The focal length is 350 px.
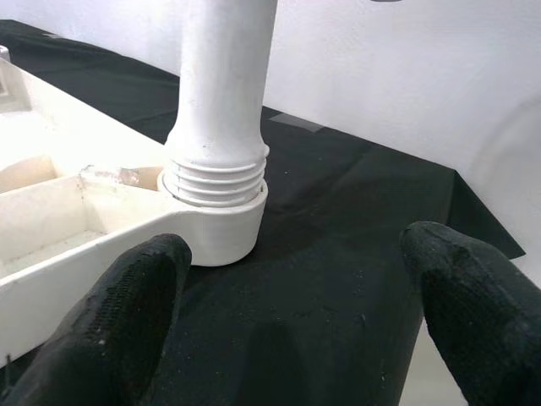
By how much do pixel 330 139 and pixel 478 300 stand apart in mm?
343

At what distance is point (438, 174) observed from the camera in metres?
0.352

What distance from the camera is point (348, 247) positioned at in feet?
0.768

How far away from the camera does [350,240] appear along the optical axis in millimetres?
241

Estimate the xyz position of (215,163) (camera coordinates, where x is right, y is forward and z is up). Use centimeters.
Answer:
(-2.9, 17.1, 2.0)

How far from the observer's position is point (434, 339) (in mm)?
82

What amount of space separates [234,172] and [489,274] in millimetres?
128

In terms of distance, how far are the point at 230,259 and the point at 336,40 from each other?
294mm

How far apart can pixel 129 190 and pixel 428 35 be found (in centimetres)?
30.9

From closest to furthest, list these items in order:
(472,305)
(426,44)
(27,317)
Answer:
(472,305), (27,317), (426,44)

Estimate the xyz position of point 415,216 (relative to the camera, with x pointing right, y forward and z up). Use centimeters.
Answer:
(11.4, 28.1, -1.0)

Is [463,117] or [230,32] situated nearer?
[230,32]

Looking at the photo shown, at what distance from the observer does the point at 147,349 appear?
0.236 feet

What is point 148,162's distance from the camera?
0.730ft

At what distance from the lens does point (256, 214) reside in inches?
7.67

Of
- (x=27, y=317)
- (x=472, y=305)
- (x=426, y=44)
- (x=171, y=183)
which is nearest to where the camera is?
(x=472, y=305)

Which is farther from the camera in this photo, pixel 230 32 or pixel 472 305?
pixel 230 32

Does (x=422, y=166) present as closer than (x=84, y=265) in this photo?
No

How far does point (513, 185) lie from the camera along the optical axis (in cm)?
33.7

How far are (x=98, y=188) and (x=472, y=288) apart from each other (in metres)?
0.183

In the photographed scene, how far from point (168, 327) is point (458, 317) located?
0.066m

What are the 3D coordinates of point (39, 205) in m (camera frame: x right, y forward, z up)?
(-0.126, 0.182, 0.000)

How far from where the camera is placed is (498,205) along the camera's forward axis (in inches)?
13.81
